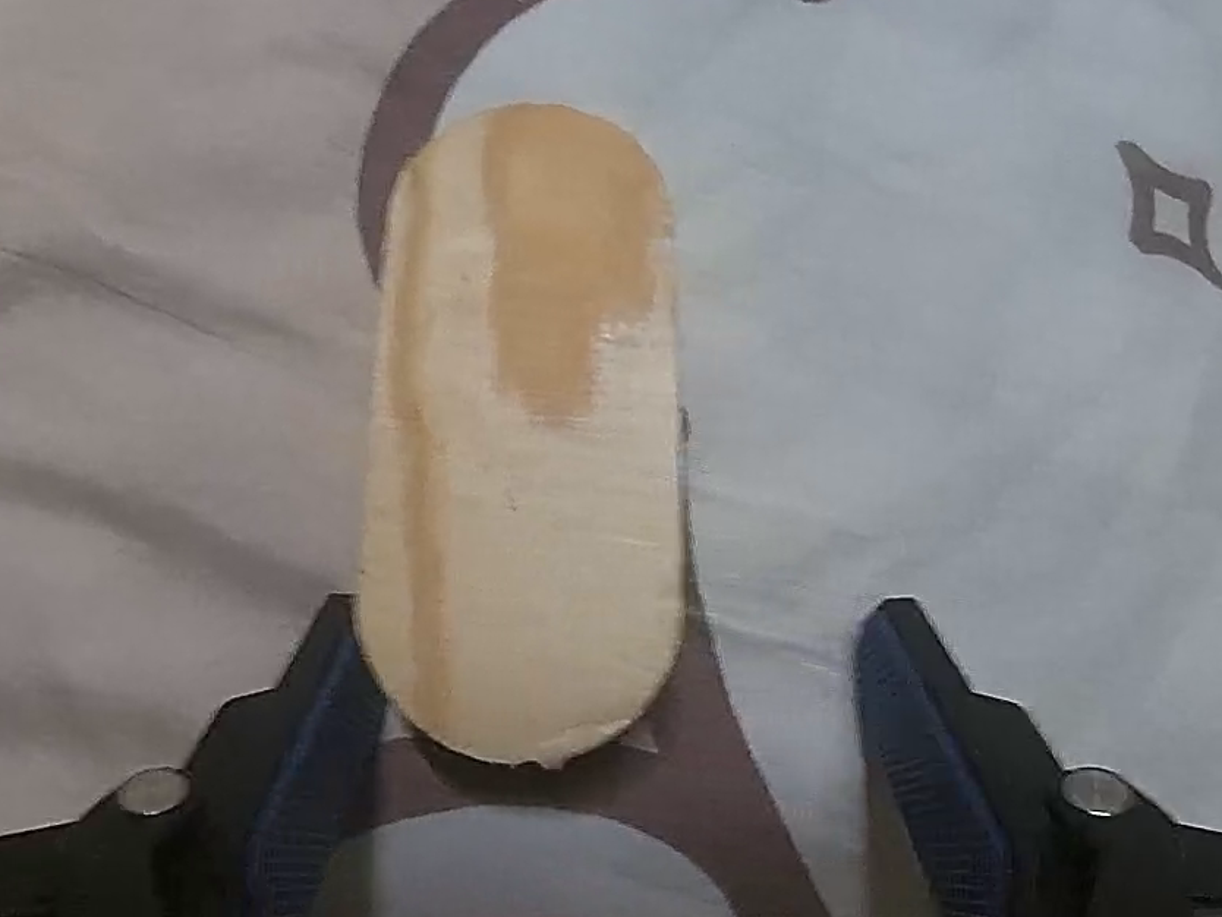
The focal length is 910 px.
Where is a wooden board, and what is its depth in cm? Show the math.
Pixel: (525, 428)
Opposite edges: (369, 428), (682, 443)
Apparent span = sqrt((682 - 369)^2 + (443 - 428)^2) = 313 px
Physical span: about 3.8 cm
Distance from the camera = focal length * physical span / apparent span = 910 * 3.8 / 313 = 11.0 cm
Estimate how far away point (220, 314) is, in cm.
13.2
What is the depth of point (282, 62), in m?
0.15
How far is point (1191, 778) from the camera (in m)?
0.12
